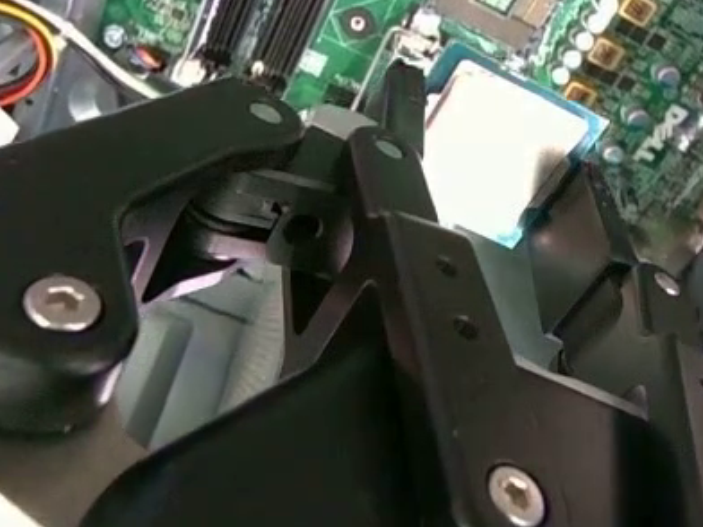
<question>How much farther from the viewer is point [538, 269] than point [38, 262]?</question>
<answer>It's 75mm deeper.</answer>
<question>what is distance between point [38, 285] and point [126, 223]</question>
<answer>It comes to 16mm.</answer>
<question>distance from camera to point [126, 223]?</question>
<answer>Roughly 83mm.</answer>
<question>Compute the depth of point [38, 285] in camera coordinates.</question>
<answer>That's 69mm.</answer>
